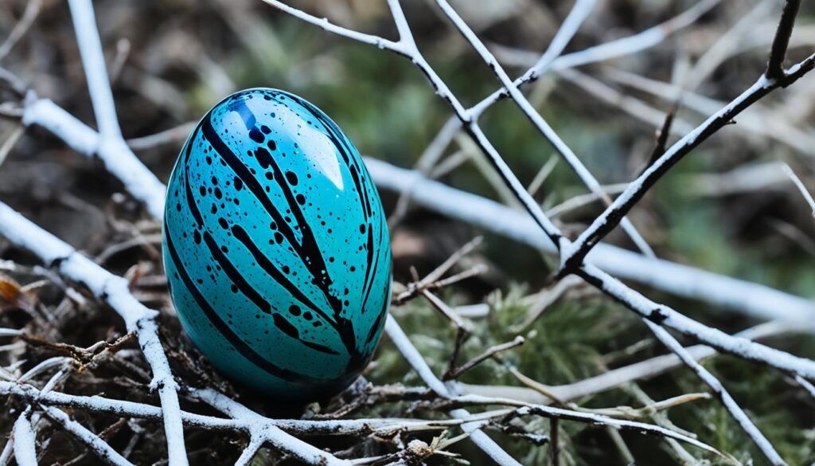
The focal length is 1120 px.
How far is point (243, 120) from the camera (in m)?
0.208
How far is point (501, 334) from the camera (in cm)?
26.9
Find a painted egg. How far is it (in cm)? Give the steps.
Location: (276, 247)
Edge pixels: (247, 91), (306, 397)
Apparent size = sqrt((306 - 247)^2 + (397 - 91)^2) = 312 px
True size: about 5.8 cm
Depth = focal length * true size / apparent size = 1120 * 5.8 / 312 = 20.8 cm
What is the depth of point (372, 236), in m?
0.214
